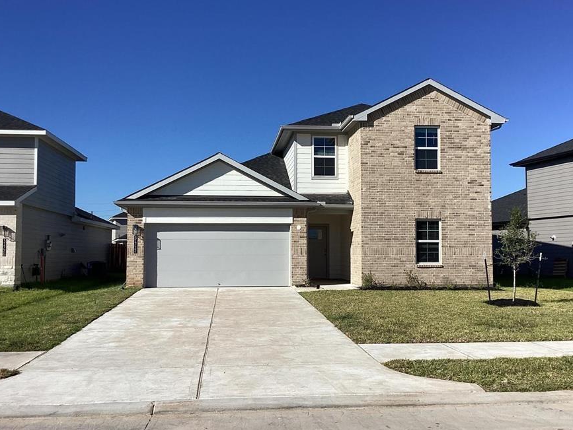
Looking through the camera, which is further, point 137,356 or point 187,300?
point 187,300

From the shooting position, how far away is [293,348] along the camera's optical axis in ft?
28.6

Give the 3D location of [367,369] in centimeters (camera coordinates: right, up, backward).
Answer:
(114, -217, -731)

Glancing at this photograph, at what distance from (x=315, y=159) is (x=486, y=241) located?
22.8ft

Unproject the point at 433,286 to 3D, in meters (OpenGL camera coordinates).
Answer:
(5.10, -2.48, -18.10)

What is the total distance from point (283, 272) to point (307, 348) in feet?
32.2

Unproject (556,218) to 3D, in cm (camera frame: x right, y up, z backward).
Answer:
(1306, -19, -2518)

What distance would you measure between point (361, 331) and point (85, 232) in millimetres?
20595

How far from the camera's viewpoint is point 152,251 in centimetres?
1794

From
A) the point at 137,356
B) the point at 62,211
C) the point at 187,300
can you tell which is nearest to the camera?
the point at 137,356

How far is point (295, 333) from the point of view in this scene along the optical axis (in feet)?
32.8

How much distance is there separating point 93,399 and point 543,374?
5713mm

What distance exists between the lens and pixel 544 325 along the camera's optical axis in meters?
10.7

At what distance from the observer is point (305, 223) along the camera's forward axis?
1845 centimetres

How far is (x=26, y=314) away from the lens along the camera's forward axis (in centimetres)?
1221

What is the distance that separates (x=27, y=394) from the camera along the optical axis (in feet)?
20.1

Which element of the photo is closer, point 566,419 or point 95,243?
point 566,419

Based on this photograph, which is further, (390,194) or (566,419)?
(390,194)

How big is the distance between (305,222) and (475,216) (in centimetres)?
606

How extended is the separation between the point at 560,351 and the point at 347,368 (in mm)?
3719

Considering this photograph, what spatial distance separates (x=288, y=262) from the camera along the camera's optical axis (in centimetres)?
1850

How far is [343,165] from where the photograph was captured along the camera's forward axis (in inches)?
801

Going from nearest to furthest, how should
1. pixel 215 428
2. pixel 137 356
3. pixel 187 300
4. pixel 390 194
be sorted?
pixel 215 428
pixel 137 356
pixel 187 300
pixel 390 194
